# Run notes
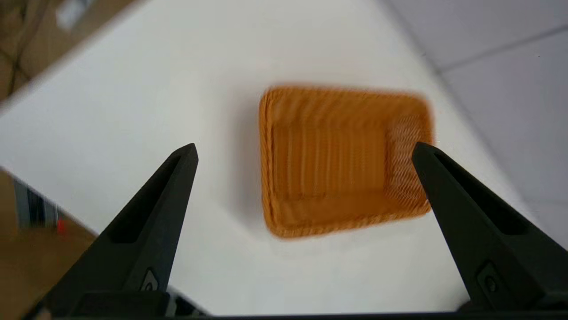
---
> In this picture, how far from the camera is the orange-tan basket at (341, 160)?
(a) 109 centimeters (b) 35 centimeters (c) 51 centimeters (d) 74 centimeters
(c)
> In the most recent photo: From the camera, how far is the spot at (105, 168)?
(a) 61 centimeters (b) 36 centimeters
(b)
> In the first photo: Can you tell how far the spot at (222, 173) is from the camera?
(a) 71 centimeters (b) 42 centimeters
(b)
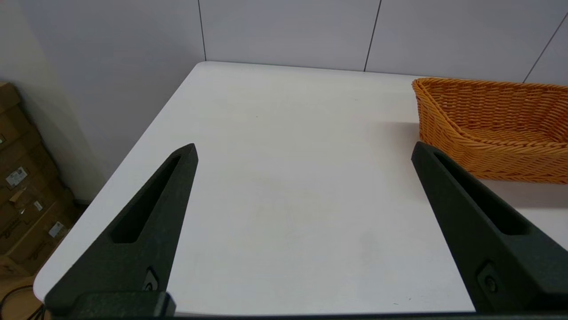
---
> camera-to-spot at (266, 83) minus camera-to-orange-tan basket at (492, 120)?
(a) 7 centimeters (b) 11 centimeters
(b)
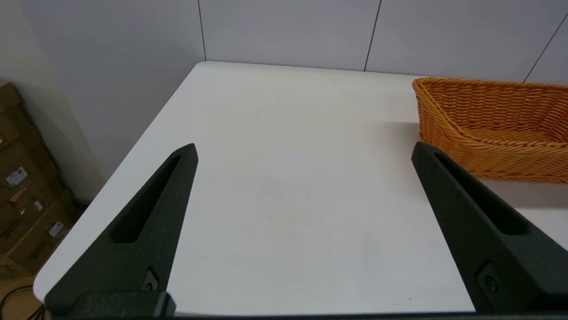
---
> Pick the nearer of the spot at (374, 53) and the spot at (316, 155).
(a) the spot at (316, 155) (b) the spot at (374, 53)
(a)
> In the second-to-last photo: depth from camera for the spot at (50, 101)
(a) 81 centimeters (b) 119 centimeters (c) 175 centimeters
(a)
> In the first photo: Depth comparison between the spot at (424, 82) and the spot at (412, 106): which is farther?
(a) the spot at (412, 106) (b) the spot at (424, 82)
(b)
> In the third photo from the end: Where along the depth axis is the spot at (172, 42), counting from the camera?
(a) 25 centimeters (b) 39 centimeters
(b)
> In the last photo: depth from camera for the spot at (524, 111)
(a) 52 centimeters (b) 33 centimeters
(a)
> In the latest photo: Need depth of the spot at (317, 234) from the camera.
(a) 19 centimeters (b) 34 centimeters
(b)
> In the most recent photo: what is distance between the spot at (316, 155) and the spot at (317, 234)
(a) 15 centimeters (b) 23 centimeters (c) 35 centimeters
(a)
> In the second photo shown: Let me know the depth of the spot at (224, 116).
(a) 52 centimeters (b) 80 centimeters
(a)
